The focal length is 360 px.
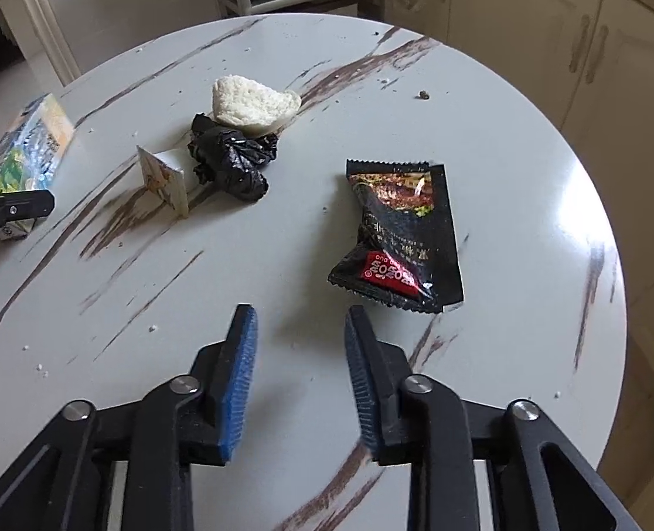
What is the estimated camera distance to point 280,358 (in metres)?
0.144

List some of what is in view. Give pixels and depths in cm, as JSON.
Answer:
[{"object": "black crumpled bag", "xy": [231, 160], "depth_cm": 16.9}, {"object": "cream cabinet run", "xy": [565, 43], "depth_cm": 51.5}, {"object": "small paper box", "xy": [166, 177], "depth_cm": 17.7}, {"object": "black snack wrapper", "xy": [398, 236], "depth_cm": 14.4}]

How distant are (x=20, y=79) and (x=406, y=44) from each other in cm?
370.7

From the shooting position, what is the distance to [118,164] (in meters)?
0.217

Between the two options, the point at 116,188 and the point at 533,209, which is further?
the point at 116,188

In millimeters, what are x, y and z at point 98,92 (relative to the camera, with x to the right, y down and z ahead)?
(-237, -176, 288)

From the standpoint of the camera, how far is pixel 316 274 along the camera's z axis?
0.162 metres

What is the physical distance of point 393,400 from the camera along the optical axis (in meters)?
0.079

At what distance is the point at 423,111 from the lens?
21.8 centimetres

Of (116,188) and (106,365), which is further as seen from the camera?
(116,188)

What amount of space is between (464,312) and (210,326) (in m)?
0.110

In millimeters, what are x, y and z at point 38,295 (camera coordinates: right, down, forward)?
(-169, 24, 164)

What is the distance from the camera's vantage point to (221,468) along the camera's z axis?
0.394 feet

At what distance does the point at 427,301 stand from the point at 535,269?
7.1 cm

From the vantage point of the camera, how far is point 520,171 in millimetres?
186

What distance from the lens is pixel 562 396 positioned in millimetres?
123

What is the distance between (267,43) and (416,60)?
0.471ft

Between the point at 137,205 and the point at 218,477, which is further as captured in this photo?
the point at 137,205
